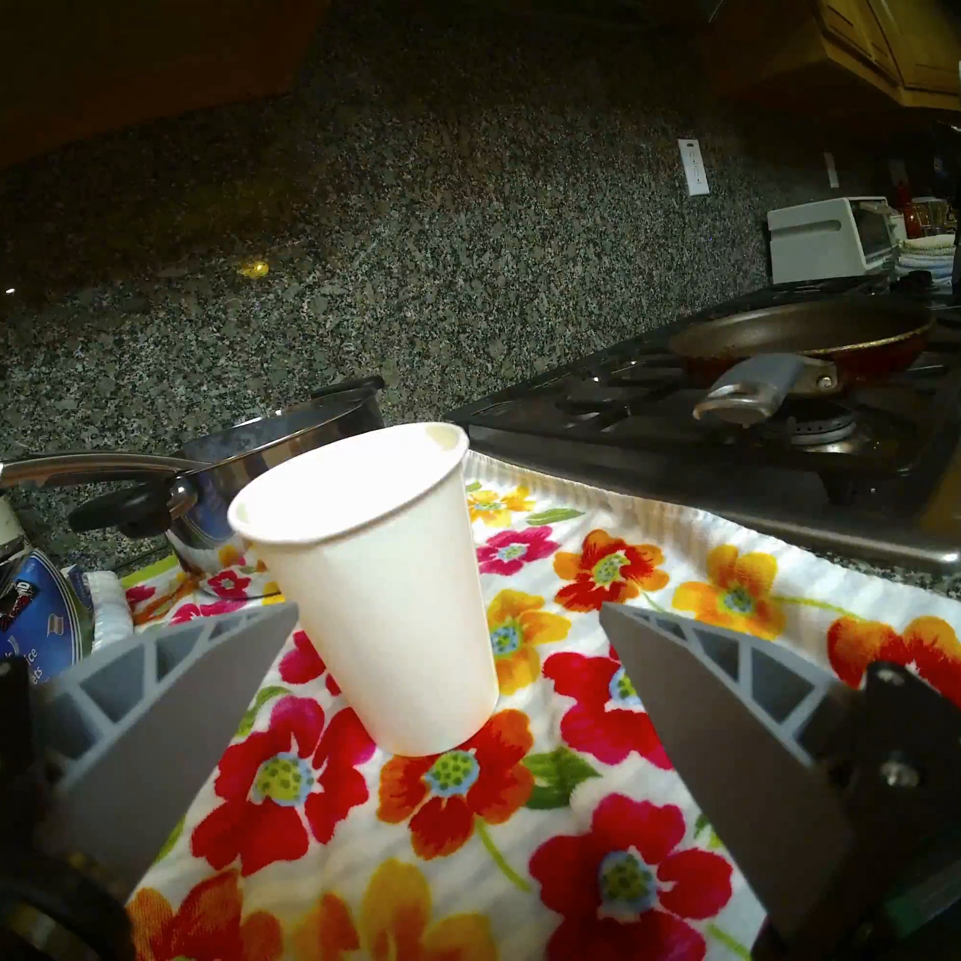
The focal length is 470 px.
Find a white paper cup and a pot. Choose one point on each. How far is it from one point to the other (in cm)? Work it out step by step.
White paper cup: pixel (359, 525), depth ≈ 12.1 cm
Pot: pixel (182, 498), depth ≈ 28.3 cm
Offset in the image plane ≈ 14.2 cm
Depth offset = 28.3 - 12.1 = 16.2 cm
Straight-line distance = √(offset in the image plane² + depth offset²) = √(14.2² + 16.2²) = 21.5 cm
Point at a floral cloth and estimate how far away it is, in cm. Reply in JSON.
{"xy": [552, 839], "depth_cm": 12.6}
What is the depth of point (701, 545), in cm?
22.1
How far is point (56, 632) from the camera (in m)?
0.24
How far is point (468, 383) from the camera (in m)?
0.67
